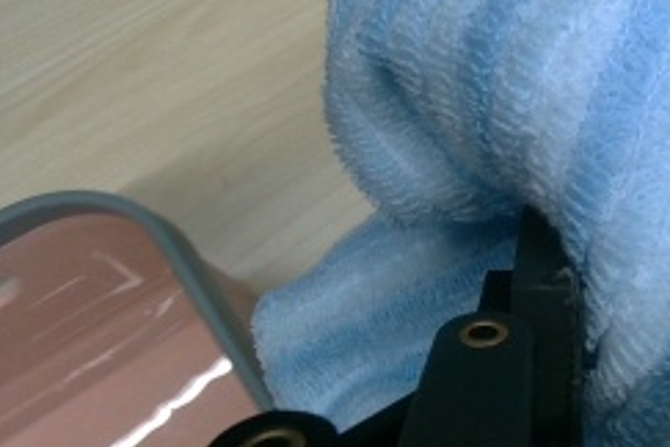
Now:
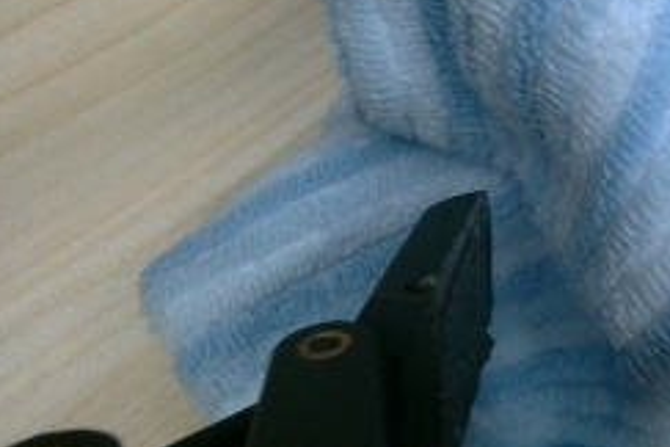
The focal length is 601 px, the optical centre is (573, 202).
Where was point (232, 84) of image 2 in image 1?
hidden
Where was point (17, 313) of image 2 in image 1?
hidden
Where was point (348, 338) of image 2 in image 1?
on the gripper
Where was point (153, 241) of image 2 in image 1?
hidden
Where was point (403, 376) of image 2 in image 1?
on the gripper
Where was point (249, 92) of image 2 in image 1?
hidden
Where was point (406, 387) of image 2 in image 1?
on the gripper
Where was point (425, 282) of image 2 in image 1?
on the gripper
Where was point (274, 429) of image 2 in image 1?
on the gripper
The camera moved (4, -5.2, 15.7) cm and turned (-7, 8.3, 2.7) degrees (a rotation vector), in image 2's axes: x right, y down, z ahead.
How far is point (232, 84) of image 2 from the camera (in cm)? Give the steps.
In image 1: hidden, so can't triangulate
Estimated depth ≈ 14.9 cm
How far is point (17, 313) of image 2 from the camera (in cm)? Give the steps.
In image 1: hidden, so can't triangulate
Estimated depth ≈ 12.9 cm
